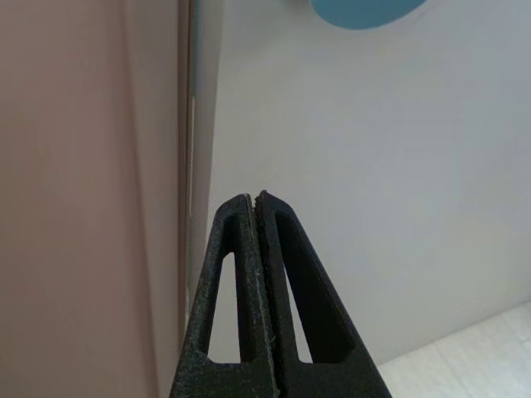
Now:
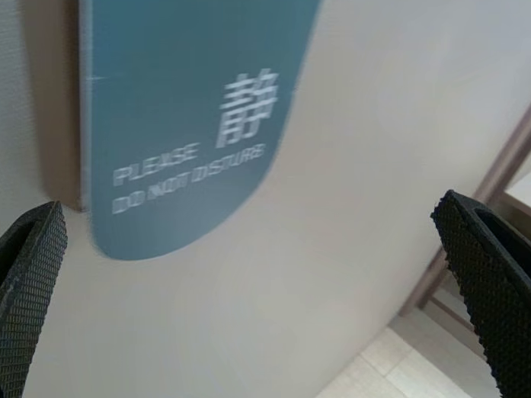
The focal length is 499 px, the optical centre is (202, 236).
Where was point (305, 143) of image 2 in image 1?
[485, 15]
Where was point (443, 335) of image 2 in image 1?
out of view
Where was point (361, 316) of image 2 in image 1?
[511, 262]
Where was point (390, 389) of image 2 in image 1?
[525, 355]
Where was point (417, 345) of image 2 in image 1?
out of view
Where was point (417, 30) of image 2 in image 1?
out of view
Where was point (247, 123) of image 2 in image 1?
out of view
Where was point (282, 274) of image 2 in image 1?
[435, 157]
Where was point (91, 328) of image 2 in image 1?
[271, 128]
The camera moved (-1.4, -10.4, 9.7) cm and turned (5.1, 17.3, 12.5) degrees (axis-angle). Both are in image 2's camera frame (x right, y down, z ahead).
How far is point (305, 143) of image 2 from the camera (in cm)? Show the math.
Same point in image 1: (485, 15)
Lens distortion: too large to triangulate
Depth by eye ≈ 35.2 cm
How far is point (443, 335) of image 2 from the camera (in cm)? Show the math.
Same point in image 1: out of view, so can't triangulate
Depth by eye ≈ 119.5 cm
